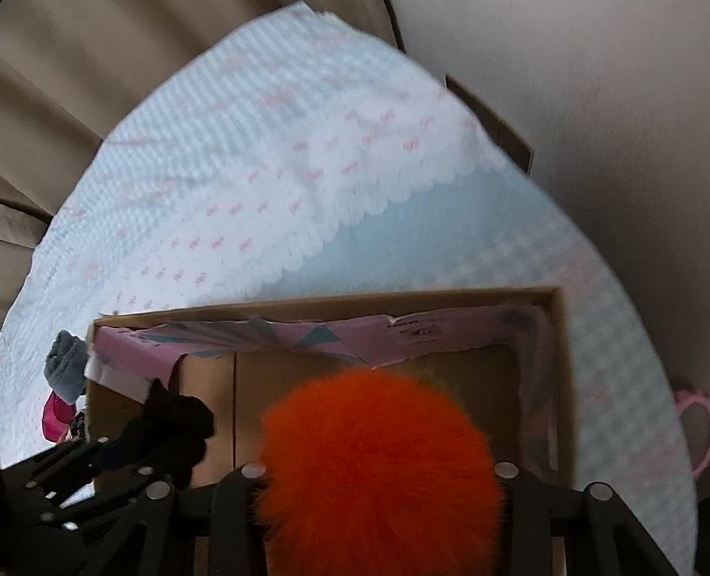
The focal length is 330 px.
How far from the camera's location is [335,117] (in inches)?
12.03

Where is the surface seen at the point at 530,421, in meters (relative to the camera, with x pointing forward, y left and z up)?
(0.140, -0.090, -0.067)

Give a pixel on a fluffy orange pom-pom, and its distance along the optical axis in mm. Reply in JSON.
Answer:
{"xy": [376, 495], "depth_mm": 65}

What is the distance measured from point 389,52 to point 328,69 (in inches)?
2.98

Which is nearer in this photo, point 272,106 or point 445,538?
point 445,538

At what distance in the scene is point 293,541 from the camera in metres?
0.058

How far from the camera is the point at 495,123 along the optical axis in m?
0.468

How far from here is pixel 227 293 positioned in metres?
0.285

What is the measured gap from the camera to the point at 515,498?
2.37 inches

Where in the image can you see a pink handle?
[703,431]

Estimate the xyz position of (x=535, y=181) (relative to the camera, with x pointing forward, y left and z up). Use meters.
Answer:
(0.452, -0.286, 0.179)

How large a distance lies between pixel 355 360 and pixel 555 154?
1.271 feet

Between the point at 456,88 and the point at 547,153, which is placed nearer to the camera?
the point at 547,153

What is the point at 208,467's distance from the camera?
9.19 inches

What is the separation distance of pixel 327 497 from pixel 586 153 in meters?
0.420

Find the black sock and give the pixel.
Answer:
[178, 415]

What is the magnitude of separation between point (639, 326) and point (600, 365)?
49mm

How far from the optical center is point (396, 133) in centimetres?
27.7

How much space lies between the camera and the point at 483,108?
473 mm

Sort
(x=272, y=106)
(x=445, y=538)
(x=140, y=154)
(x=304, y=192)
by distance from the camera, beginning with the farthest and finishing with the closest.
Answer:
1. (x=140, y=154)
2. (x=272, y=106)
3. (x=304, y=192)
4. (x=445, y=538)
